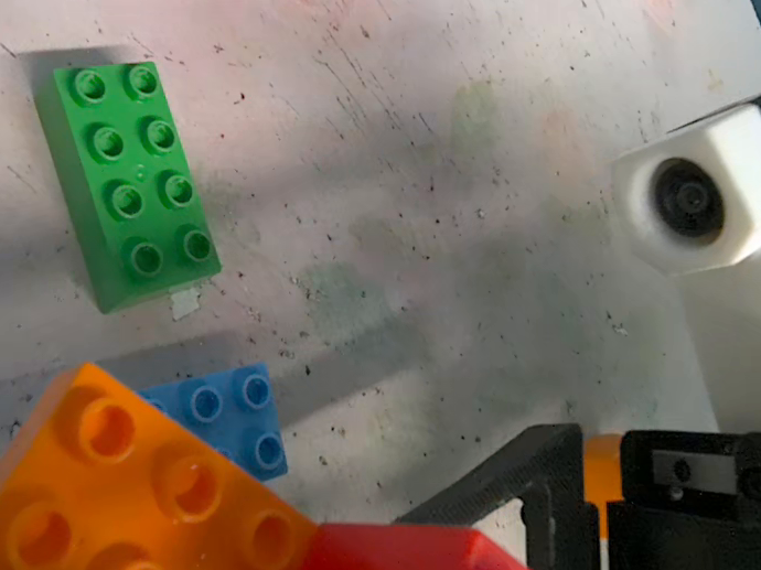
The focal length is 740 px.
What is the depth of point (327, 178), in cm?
27.7
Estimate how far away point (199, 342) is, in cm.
23.1
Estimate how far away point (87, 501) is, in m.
0.103
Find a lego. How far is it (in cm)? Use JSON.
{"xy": [108, 120], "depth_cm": 21.0}
